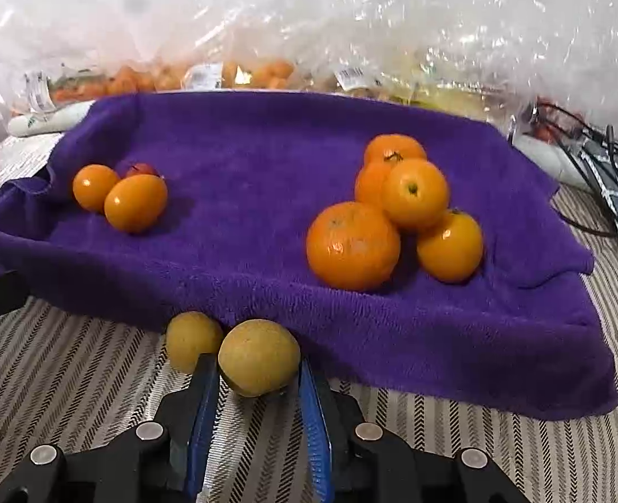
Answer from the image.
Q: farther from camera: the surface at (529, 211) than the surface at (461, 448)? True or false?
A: true
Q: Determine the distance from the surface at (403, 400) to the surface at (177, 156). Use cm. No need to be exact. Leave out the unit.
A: 23
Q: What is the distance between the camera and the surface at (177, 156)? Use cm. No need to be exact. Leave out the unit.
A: 25
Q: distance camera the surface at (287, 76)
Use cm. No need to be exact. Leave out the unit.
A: 34
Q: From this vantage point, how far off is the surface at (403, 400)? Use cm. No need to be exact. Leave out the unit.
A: 13
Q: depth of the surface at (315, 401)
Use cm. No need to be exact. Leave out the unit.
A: 9
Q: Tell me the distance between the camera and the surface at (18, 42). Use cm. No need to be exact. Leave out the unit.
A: 23
